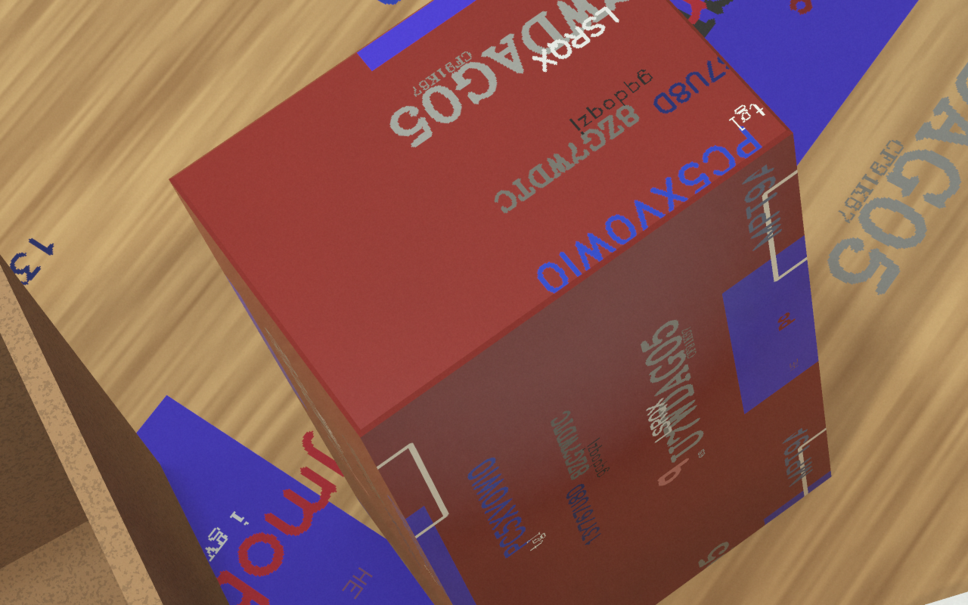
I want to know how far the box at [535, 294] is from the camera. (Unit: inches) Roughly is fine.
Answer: ~16 in
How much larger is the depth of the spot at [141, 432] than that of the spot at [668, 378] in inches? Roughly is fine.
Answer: ~5 in
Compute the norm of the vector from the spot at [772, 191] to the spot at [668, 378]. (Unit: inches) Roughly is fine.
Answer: ~2 in
